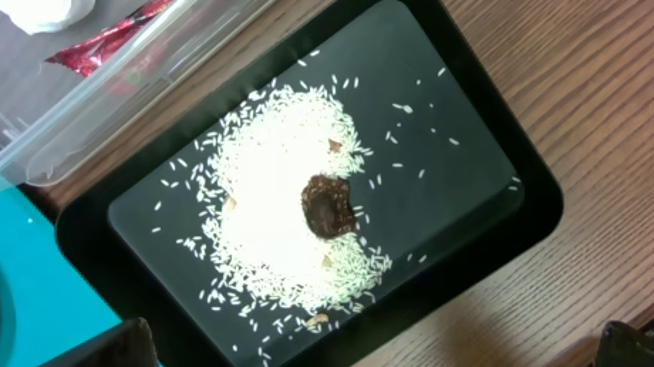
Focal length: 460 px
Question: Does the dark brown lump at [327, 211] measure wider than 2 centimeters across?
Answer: Yes.

